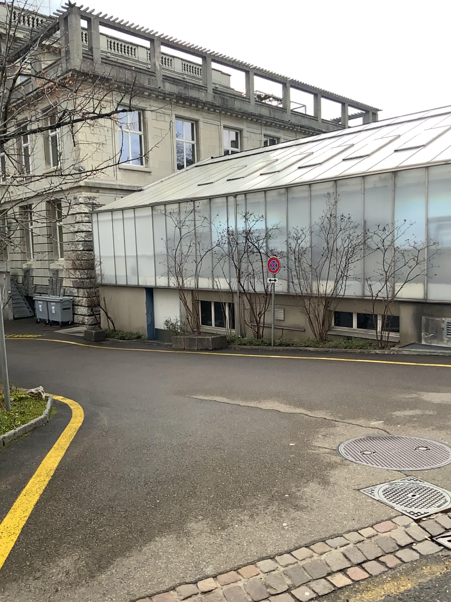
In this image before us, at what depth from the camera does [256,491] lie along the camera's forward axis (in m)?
3.50

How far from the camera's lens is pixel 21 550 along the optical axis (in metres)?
2.81

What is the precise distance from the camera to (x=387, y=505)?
3.19 m

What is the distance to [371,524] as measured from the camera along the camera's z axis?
9.84 ft

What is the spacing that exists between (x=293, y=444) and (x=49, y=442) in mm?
2296

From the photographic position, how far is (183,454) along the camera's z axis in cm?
435

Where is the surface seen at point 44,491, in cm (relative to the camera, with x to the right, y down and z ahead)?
(-130, 142, 361)

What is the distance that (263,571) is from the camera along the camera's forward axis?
2.55m

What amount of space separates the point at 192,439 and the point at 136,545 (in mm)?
1945

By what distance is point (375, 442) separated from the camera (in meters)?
4.46

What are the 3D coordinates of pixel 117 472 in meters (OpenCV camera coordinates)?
(-0.84, 1.40, 3.93)

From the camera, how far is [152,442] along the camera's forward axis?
470 centimetres

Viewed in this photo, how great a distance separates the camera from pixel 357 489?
3479 millimetres

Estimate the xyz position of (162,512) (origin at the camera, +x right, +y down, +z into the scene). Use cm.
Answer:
(-40, 140, 320)
